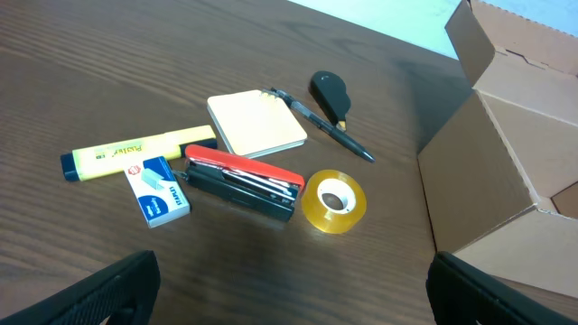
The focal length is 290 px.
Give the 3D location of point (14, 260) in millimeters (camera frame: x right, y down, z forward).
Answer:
(-170, 60, 179)

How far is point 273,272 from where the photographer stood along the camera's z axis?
0.714 feet

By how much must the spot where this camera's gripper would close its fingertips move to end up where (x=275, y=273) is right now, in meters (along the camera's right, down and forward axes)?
(-0.011, 0.048, 0.123)

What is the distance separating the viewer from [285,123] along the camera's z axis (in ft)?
1.006

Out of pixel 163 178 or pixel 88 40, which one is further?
pixel 88 40

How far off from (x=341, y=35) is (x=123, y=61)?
34.8 cm

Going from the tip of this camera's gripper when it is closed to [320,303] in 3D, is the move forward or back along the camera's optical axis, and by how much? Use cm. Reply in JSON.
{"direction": "forward", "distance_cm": 11.7}

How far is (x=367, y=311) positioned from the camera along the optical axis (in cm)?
21.8

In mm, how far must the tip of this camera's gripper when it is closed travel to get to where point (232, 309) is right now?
124

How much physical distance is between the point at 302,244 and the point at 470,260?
151mm

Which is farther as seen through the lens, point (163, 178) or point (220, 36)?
point (220, 36)

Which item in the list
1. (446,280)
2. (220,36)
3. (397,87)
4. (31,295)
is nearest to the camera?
(446,280)

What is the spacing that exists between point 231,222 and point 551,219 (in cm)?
22.8

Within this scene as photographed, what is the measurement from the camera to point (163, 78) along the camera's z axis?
1.046 ft

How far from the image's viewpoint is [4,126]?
0.762 ft

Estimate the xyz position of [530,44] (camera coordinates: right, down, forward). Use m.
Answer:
(0.302, -0.149, 0.366)

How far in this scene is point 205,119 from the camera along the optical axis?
0.297m

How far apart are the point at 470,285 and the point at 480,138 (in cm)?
22.2

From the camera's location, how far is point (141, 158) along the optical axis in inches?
9.19

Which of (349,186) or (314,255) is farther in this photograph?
(349,186)

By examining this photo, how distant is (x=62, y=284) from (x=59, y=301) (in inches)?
6.04

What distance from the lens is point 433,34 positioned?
56.1 cm

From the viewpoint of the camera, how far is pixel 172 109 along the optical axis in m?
0.293

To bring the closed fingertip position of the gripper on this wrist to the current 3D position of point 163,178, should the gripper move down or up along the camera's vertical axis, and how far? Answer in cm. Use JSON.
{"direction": "up", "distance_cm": 2.2}

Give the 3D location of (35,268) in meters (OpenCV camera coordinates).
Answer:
(-0.158, 0.065, 0.179)

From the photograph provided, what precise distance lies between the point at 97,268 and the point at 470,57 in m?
0.374

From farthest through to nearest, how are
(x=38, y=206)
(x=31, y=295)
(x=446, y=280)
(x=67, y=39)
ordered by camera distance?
(x=67, y=39)
(x=38, y=206)
(x=31, y=295)
(x=446, y=280)
